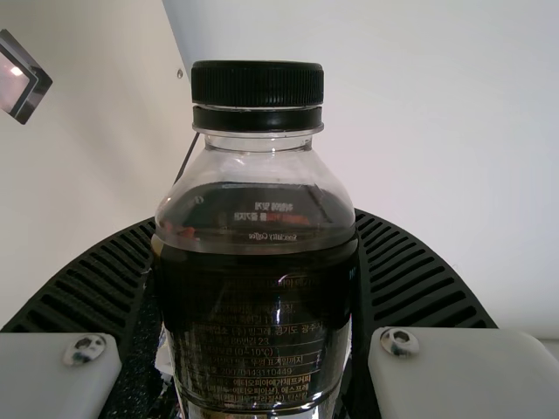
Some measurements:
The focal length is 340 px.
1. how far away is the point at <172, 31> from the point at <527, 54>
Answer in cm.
Just about 50.5 centimeters.
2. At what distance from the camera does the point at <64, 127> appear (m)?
Approximately 0.351 meters.
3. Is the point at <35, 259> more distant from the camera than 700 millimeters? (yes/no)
no
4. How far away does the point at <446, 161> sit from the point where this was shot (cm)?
61.3 centimeters from the camera.
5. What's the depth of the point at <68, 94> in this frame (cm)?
About 34.3 centimeters from the camera.
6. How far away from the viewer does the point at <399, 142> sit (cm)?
Around 60.5 centimeters.
